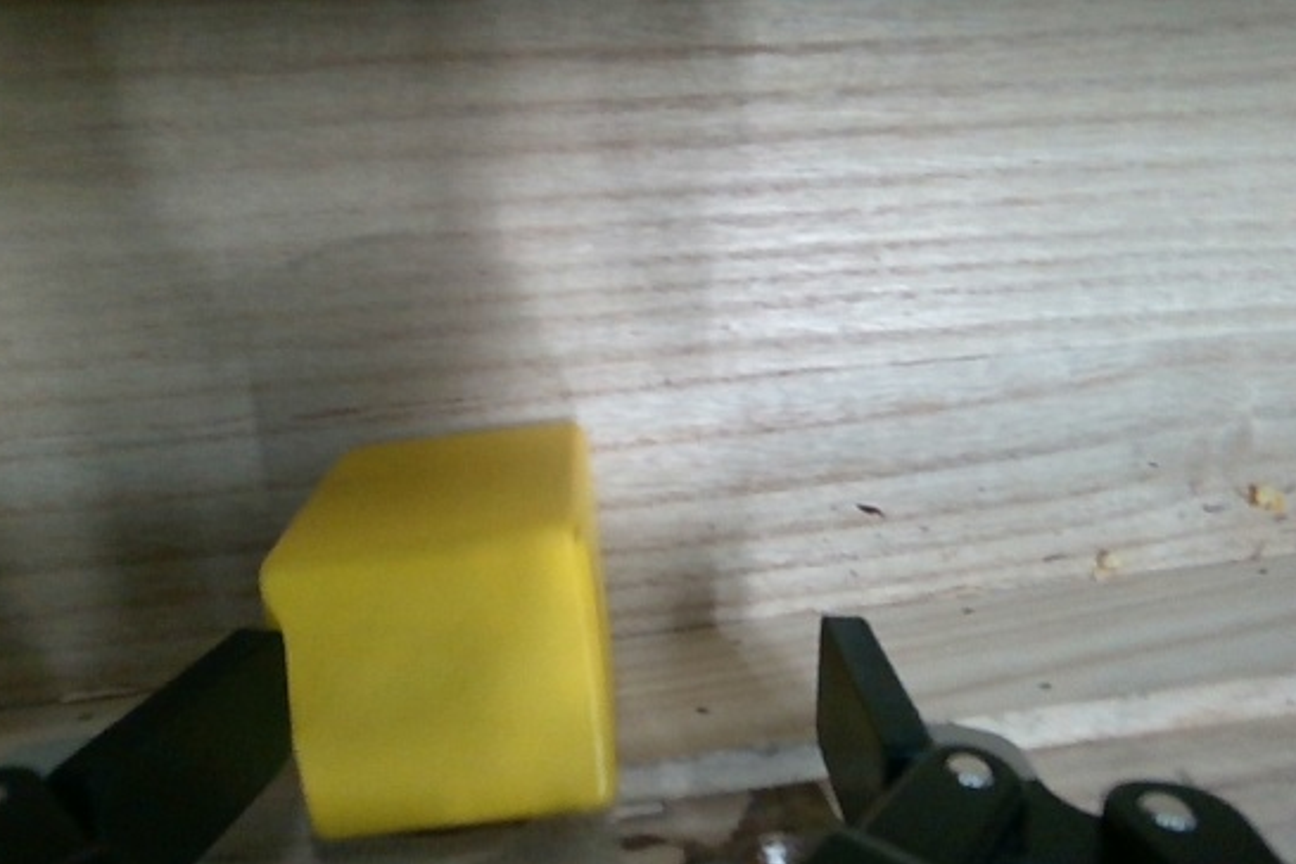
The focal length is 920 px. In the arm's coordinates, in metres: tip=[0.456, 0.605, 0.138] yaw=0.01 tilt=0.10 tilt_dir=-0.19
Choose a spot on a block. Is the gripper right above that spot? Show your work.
Block: at (452, 620)
Where the gripper would land: (560, 639)
Gap right in the image ≈ -0.017 m
Gap up in the image ≈ 0.014 m
Image right, in the arm's axes = (cos(yaw), sin(yaw)) = (cos(0.01), sin(0.01)) = (1.000, 0.010)
Image up, in the arm's axes = (-sin(yaw), cos(yaw)) = (-0.010, 1.000)
Move = gap right * image right + gap up * image up = -0.017 * (1.000, 0.010) + 0.014 * (-0.010, 1.000) = (-0.017, 0.014) m
Target = tip + move = (0.456, 0.605) + (-0.017, 0.014) = (0.439, 0.619) m
Length of the move = sqrt((-0.017)^2 + 0.014^2) = 0.022 m
Lined up (within 0.02 m)? 0.022 >= 0.02, so no
